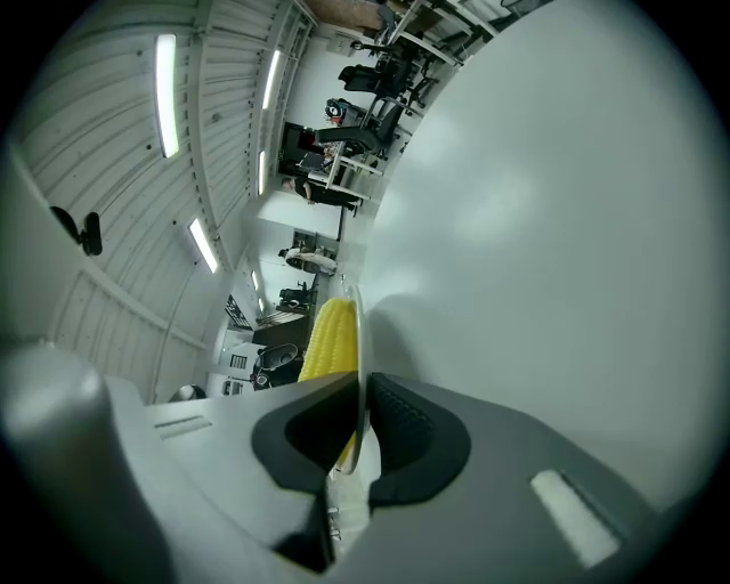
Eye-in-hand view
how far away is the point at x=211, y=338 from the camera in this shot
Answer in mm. 3011 millimeters
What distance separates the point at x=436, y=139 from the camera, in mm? 124 millimeters
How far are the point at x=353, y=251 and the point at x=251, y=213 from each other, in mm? 3008 millimeters
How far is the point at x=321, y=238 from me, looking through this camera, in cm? 424.9 centimeters
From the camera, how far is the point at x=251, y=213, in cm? 364.7 centimeters
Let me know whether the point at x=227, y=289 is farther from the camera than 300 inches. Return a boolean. false
